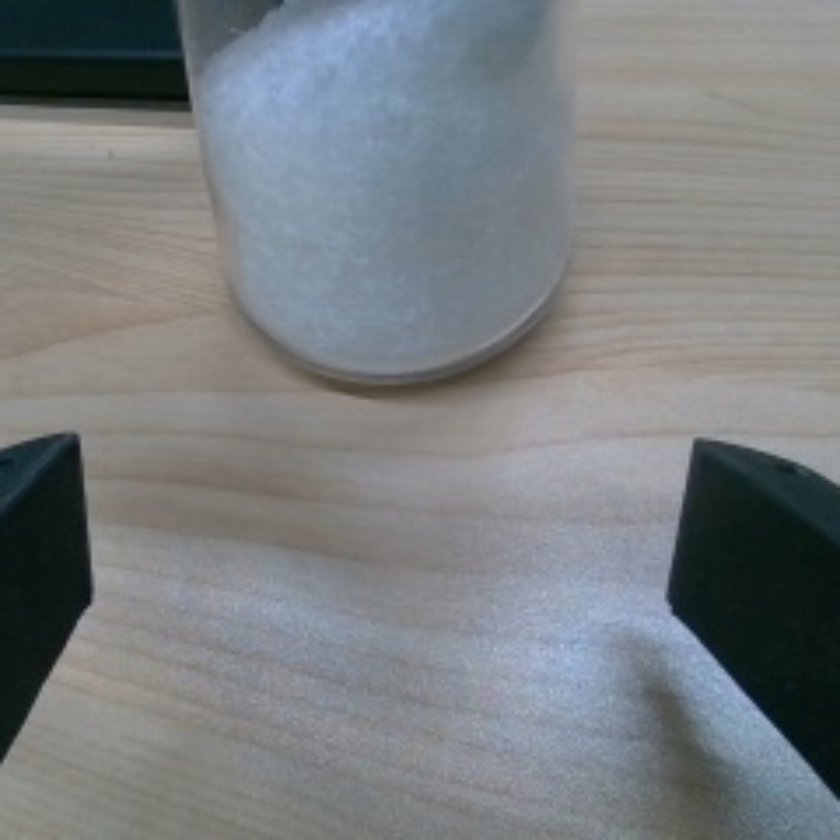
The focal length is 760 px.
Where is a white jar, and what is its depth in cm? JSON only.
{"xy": [379, 173], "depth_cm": 12.7}
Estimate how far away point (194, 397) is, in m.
0.17
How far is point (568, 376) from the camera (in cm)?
16.4
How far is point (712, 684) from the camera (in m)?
0.12
